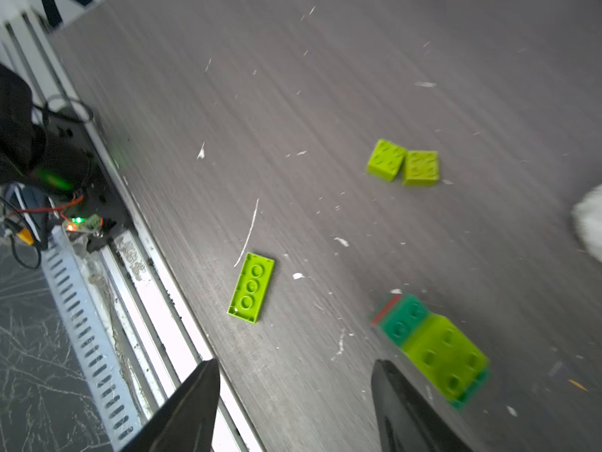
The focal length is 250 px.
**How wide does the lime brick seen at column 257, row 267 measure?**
~32 mm

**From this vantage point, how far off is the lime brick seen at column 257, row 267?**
~278 mm

